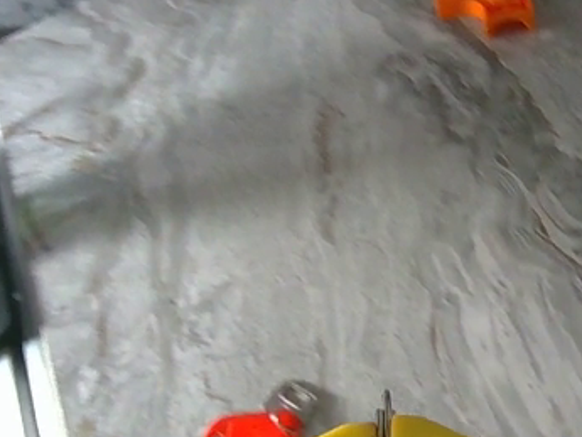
Q1. How much distance separates the camera from the point at x=439, y=311?
1. 0.156 meters 2. 0.109 meters 3. 0.223 meters 4. 0.319 meters
A1. 4.

Q2. How much greater is the camera distance to the point at x=179, y=95 than to the point at x=461, y=392?
1. 0.098 meters 2. 0.215 meters 3. 0.045 meters 4. 0.020 meters
A2. 2.

Q3. closest to cam between the point at x=169, y=58 and the point at x=410, y=270?
1. the point at x=169, y=58 2. the point at x=410, y=270
A3. 2.

Q4. How far does the camera sit from the point at x=291, y=272?
1. 0.101 meters 2. 0.694 meters 3. 0.365 meters 4. 0.192 meters
A4. 3.

Q5. Depth estimate for the point at x=107, y=103, please.
1. 0.526 meters 2. 0.271 meters 3. 0.140 meters 4. 0.072 meters
A5. 1.

